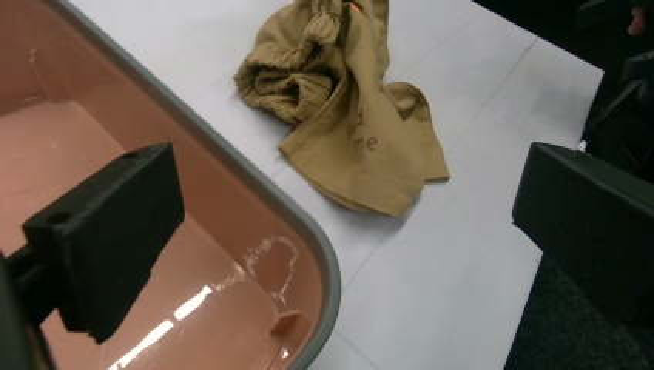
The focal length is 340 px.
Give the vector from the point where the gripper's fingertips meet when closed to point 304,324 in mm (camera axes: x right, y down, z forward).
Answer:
(-15, 66, 40)

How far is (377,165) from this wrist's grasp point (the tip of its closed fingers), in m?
0.12

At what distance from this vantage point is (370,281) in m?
0.22

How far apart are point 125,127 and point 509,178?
0.32 meters

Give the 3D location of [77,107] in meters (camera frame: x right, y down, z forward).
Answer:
(-0.183, -0.057, 0.243)

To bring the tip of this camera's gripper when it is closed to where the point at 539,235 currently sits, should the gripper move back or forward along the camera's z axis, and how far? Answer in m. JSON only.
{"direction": "back", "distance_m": 0.026}

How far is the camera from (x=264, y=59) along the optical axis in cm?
27.1

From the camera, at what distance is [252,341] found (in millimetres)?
185

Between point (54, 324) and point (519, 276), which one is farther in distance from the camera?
point (519, 276)

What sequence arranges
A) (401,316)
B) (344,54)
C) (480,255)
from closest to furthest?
(401,316), (480,255), (344,54)

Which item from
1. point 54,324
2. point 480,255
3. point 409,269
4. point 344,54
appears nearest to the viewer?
point 54,324

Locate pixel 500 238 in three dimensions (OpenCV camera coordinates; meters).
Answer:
(0.142, 0.043, 0.272)

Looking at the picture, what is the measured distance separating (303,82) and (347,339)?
0.18 m

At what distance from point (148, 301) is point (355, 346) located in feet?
0.40

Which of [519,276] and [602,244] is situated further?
[519,276]

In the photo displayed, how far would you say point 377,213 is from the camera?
25.6 centimetres

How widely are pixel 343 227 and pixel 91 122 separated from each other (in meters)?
0.20

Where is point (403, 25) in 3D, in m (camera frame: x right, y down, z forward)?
(0.100, -0.211, 0.439)

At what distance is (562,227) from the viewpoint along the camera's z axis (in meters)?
0.07

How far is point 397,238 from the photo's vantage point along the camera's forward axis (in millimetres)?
248

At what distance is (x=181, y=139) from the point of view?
6.60 inches

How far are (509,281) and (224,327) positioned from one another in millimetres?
205

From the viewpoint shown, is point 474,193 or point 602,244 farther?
point 474,193

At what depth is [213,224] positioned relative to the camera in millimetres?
198

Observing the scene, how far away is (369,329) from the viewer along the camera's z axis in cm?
20.5

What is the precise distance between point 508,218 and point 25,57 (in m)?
0.38

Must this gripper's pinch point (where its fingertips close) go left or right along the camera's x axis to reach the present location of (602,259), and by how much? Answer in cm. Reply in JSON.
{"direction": "right", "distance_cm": 5.1}
